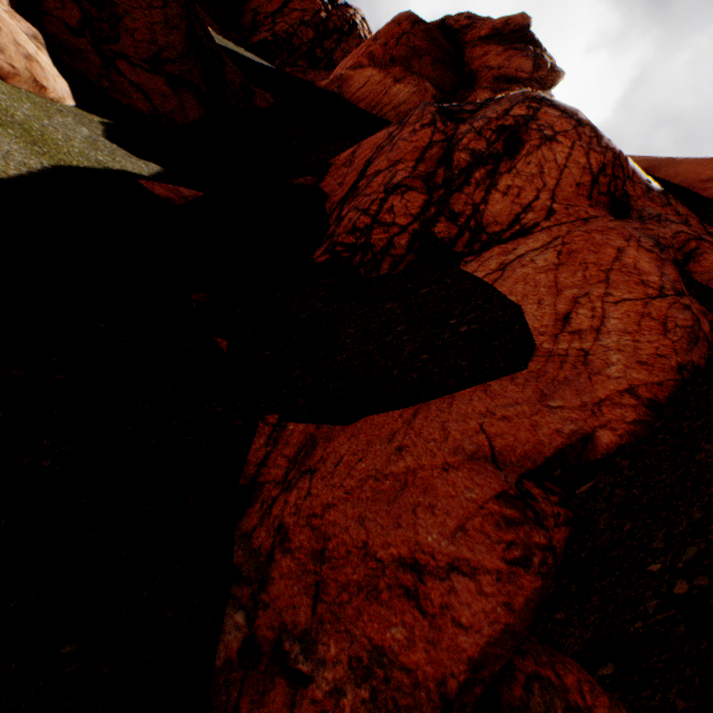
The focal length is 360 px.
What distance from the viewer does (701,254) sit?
4.89 metres

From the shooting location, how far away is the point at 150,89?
9.47 m

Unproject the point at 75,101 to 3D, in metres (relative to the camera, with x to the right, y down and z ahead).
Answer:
(-5.63, -5.10, 7.14)

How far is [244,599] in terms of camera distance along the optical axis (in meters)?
3.01

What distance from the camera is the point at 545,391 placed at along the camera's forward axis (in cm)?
372

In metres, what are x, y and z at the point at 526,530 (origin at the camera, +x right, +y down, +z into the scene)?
(1.42, 1.46, 2.98)

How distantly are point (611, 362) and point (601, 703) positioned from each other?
113 inches

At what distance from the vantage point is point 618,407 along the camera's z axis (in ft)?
11.7

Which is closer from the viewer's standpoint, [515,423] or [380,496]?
[380,496]

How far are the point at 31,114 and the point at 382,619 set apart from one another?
8951 millimetres

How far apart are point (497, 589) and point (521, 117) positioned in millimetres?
6800

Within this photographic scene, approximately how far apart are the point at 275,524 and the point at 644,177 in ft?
25.1

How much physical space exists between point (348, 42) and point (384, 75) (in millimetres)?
21562

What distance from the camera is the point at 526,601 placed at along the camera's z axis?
272 centimetres

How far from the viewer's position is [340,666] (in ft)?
8.52

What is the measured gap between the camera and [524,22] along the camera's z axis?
1752 cm

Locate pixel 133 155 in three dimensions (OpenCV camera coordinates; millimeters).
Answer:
(-4579, -4123, 7309)

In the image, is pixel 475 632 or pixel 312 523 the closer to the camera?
pixel 475 632

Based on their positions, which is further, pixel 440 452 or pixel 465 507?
pixel 440 452

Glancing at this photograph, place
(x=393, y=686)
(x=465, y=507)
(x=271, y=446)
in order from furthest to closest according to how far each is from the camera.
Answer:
(x=271, y=446)
(x=465, y=507)
(x=393, y=686)

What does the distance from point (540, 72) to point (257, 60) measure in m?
17.6

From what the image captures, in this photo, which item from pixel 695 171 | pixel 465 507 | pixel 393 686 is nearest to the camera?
pixel 393 686

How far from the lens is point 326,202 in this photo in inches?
304
